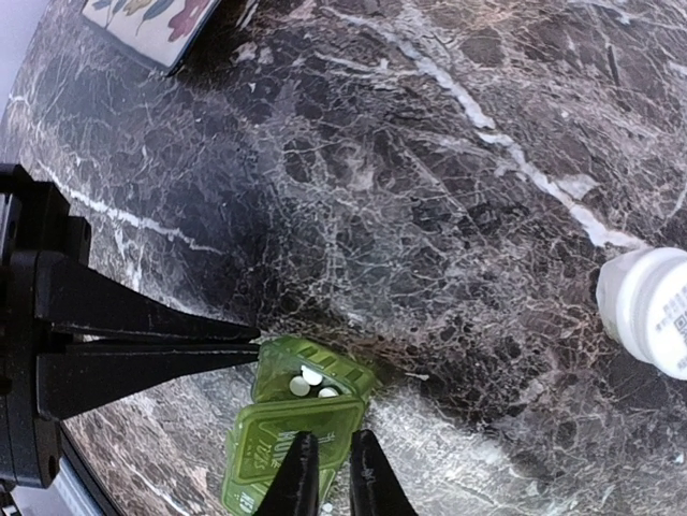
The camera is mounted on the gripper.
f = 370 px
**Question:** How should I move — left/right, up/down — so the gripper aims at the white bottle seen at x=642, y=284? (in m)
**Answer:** right by 0.068, up by 0.055

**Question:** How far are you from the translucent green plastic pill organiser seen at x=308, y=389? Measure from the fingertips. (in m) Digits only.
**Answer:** 0.033

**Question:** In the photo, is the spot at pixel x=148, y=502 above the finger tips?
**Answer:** no

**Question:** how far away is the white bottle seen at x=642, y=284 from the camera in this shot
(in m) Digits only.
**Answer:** 0.062

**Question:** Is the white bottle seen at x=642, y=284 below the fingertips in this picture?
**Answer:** no

